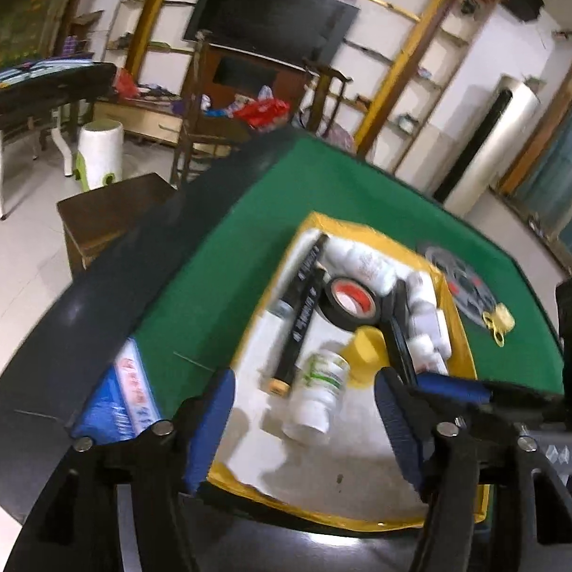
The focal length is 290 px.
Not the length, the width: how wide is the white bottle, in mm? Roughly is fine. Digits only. 31
